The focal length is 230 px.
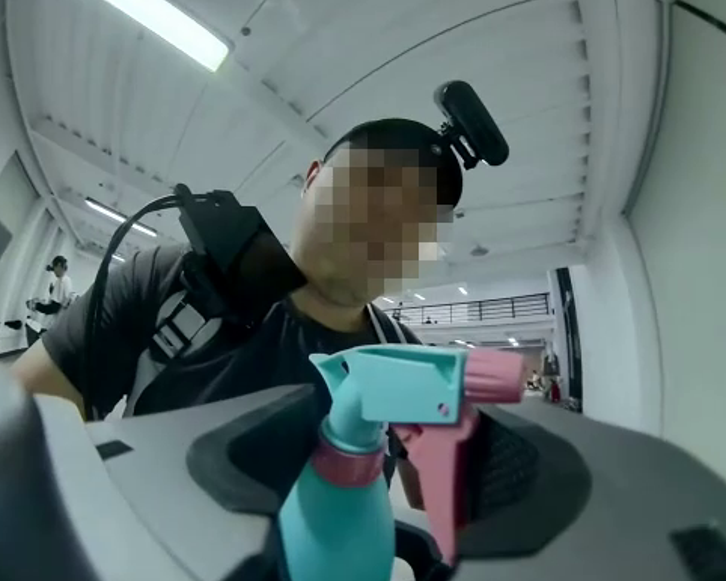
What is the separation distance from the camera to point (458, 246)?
2927mm

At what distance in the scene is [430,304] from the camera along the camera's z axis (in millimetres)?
5136

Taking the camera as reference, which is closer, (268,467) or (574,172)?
(268,467)

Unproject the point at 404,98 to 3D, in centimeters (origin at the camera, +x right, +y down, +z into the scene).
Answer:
(25.9, -129.6, 121.5)

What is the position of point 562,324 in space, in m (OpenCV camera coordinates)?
(4.750, 0.888, 4.263)

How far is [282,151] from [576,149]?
2.48 metres

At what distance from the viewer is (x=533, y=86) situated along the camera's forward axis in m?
0.89

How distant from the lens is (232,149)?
1711 millimetres

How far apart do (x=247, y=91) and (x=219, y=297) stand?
1742mm

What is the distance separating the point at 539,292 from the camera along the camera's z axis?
4334 mm

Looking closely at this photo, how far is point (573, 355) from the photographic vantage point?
4.14 m

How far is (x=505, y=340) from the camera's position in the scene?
4966 millimetres

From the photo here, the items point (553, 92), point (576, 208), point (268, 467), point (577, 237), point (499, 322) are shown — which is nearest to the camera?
point (268, 467)

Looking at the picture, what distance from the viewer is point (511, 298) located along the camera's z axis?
4.63 m

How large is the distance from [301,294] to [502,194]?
2.38 meters

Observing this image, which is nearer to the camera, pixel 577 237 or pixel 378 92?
pixel 378 92

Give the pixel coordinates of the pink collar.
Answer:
(345, 464)

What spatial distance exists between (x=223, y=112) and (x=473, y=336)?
588.3 cm
